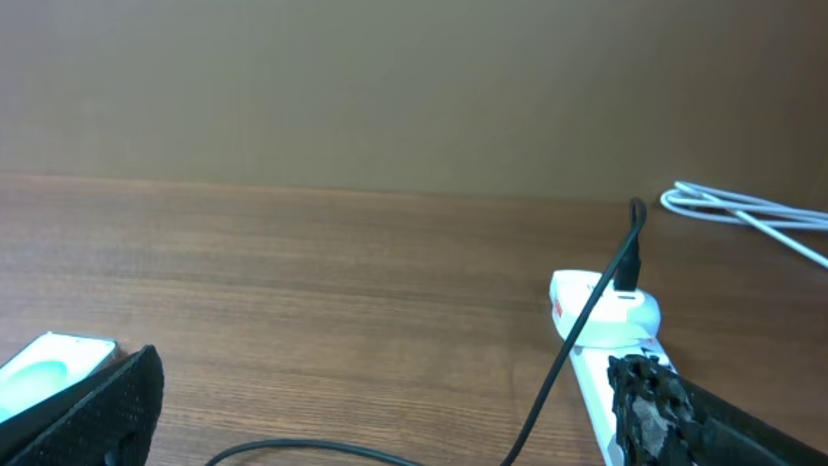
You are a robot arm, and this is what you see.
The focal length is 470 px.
The TCP must translate sideways to align with the phone at pixel column 61, row 357, by 0.242m left.
The gripper's remaining advance to be level with the phone at pixel column 61, row 357 is 0.190m.
